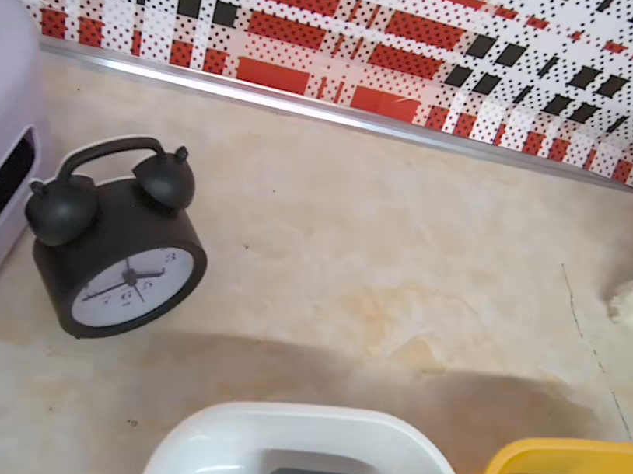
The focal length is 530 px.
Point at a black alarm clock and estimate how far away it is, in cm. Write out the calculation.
Position in the image: (120, 256)
Edge pixels: (34, 253), (189, 221)
Apparent span = √((189 − 34)² + (253 − 221)²) = 158 px
Physical span ≈ 8.0 cm
Distance = focal length × physical span ÷ apparent span = 530 × 8.0 ÷ 158 = 26.8 cm
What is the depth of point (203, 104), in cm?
43.3
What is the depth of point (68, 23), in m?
0.452
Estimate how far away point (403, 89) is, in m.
0.508
